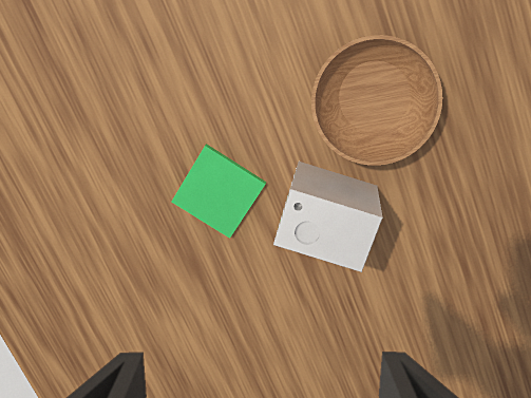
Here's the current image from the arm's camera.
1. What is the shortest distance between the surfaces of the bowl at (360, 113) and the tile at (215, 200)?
6.4cm.
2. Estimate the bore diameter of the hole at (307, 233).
1.7cm.
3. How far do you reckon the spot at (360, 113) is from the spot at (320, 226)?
9.9cm.
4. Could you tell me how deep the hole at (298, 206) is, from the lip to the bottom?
0.9cm.
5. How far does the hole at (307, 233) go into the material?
0.4cm.
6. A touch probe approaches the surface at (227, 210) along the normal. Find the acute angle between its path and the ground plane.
90 deg.
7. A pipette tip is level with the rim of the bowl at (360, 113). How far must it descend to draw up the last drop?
2.5cm.
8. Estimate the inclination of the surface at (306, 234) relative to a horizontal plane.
1 deg.
